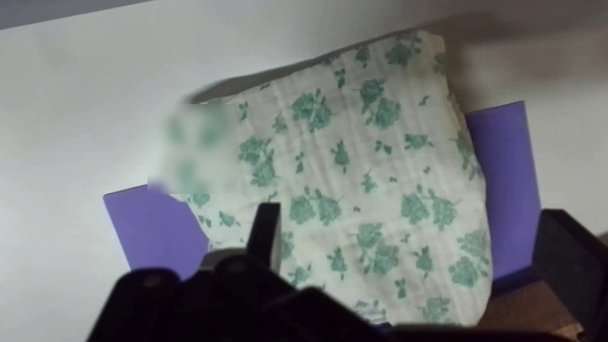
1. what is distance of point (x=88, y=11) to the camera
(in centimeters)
approx. 27.6 centimeters
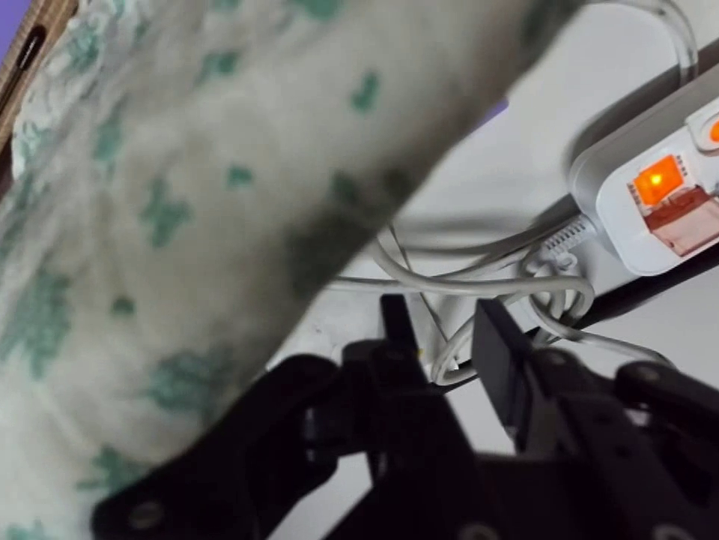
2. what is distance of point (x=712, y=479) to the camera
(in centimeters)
approx. 11.0 centimeters
